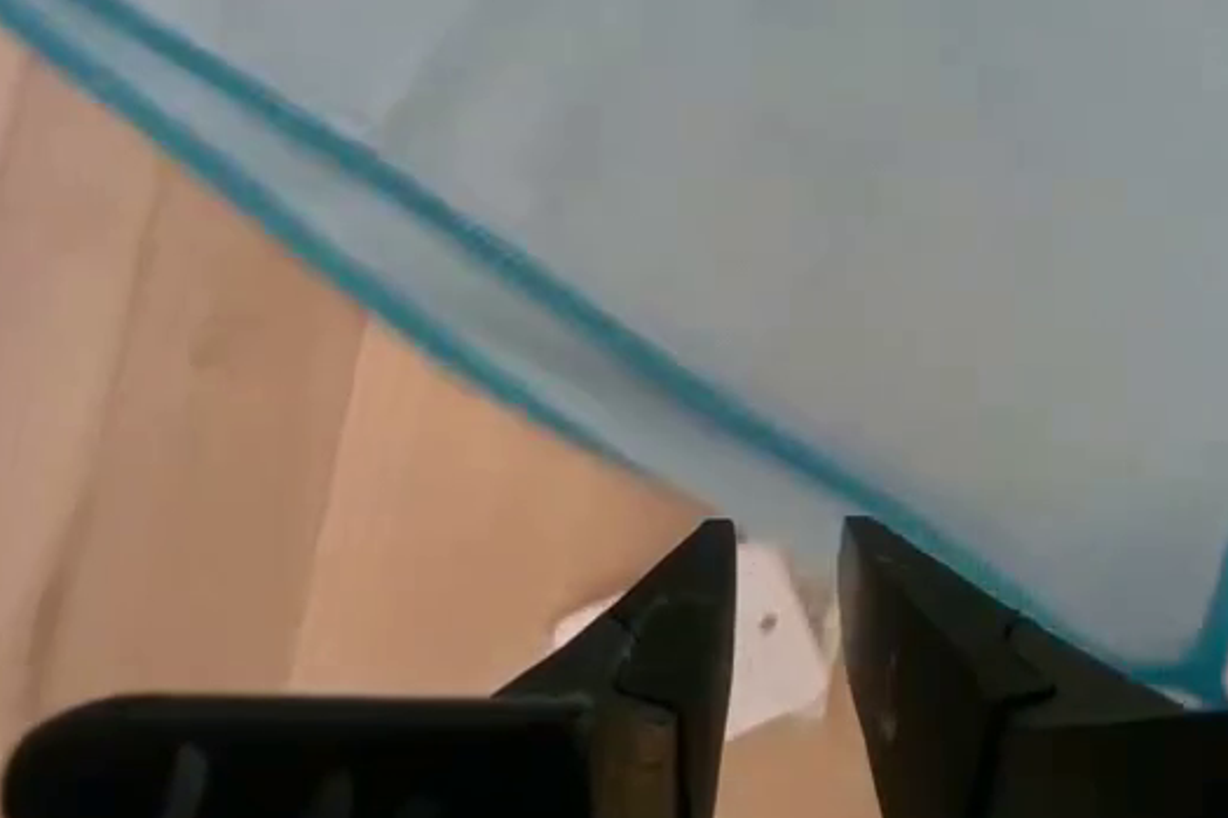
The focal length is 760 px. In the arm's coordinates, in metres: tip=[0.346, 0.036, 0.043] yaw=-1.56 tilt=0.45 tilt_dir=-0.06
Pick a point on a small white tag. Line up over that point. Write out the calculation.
Small white tag: pixel (762, 636)
Spot straight below the gripper: (763, 534)
Gap right in the picture ≈ 0.000 m
Gap up in the picture ≈ -0.021 m
Picture right, in the arm's axes = (cos(yaw), sin(yaw)) = (cos(-1.56), sin(-1.56)) = (0.011, -1.000)
Picture up, in the arm's axes = (-sin(yaw), cos(yaw)) = (1.000, 0.011)
Move = gap right * picture right + gap up * picture up = 0.000 * (0.011, -1.000) + (-0.021) * (1.000, 0.011) = (-0.021, 0.000) m
Goal = tip + move = (0.346, 0.036) + (-0.021, 0.000) = (0.325, 0.036) m
Distance to move = sqrt((-0.021)^2 + 0.000^2) = 0.021 m
Already lined up (within 0.02 m)? 0.021 >= 0.02, so no
